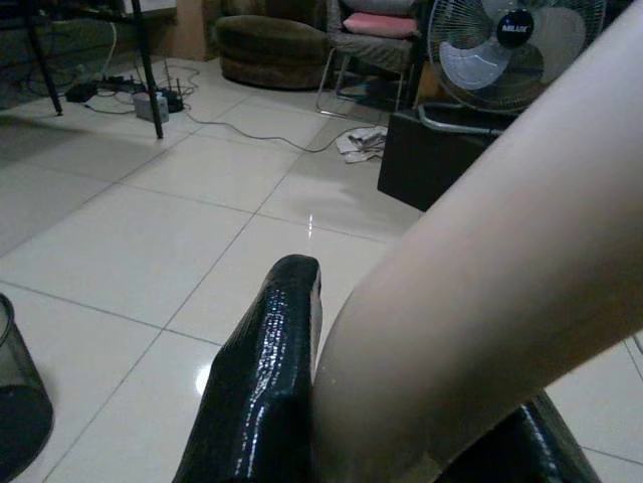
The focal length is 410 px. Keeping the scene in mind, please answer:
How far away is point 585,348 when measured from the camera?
0.202ft

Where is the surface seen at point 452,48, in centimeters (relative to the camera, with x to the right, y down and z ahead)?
(39.9, -57.9, 120.8)

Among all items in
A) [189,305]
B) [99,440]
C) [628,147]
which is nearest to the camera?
[628,147]

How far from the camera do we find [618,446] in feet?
2.62

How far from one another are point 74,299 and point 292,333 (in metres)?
1.11

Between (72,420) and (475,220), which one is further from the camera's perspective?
(72,420)

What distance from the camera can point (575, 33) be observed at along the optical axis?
3.660 ft

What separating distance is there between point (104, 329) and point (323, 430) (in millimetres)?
1015

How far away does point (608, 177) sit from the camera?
0.165 feet

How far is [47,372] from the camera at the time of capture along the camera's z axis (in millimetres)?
836

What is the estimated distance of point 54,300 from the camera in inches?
39.06

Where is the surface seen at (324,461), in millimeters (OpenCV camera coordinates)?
(1, 35, 64)

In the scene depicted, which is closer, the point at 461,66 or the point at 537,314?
the point at 537,314

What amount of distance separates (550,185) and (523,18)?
4.311ft

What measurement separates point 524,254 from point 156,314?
102.9cm

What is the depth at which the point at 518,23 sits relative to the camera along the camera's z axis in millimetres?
1103

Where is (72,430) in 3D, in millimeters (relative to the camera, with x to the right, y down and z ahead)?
(-454, 345, 751)

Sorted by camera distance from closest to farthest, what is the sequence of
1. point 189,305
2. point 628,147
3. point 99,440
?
point 628,147 < point 99,440 < point 189,305

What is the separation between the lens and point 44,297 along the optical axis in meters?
1.00

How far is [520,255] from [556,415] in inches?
1.51

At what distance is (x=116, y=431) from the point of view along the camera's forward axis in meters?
0.75

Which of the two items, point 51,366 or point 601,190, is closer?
point 601,190

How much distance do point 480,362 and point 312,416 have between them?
0.090 feet
